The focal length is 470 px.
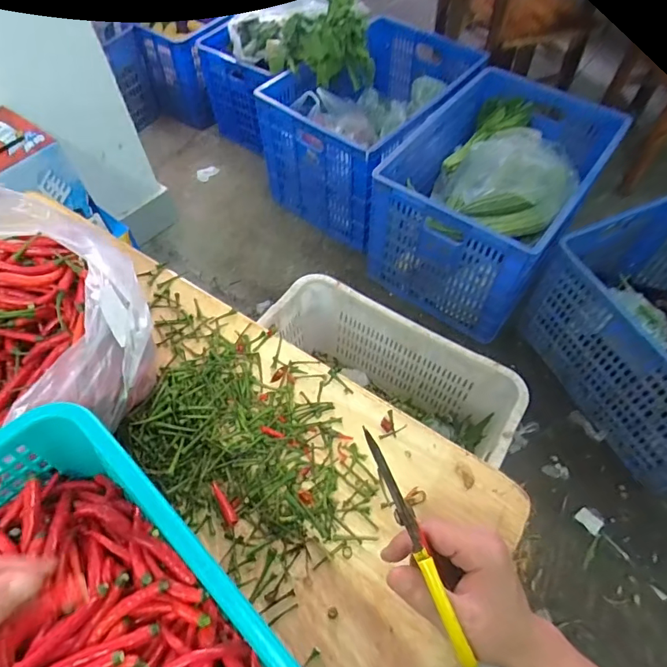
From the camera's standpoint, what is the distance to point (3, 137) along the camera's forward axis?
1020 millimetres

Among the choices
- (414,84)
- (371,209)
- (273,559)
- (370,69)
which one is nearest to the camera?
(273,559)

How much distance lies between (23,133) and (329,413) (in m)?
1.021

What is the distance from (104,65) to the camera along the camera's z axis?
122.1 cm

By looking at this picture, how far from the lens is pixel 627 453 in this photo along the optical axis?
1202mm

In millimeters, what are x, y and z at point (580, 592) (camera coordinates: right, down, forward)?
(537, 563, 1011)

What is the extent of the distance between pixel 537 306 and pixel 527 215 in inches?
10.60

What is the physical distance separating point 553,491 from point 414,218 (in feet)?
2.578

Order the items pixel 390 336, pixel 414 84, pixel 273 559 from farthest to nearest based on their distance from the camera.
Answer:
pixel 414 84 → pixel 390 336 → pixel 273 559

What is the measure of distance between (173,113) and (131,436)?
188.4 centimetres

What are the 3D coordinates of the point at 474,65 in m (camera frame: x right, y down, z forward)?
(0.478, -0.909, 1.580)

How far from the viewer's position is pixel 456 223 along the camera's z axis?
1178 mm

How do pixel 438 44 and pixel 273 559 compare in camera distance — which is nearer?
pixel 273 559

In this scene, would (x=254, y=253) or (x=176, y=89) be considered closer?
(x=254, y=253)

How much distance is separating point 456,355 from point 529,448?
0.370m

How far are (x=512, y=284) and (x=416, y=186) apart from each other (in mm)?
473

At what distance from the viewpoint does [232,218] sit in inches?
68.10

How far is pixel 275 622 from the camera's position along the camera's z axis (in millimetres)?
384

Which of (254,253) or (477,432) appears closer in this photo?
(477,432)

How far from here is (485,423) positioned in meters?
1.143

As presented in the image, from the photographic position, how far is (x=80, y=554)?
36.6 centimetres

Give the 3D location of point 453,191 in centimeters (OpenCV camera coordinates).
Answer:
(36.7, -43.4, 142.3)

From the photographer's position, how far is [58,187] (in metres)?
1.065
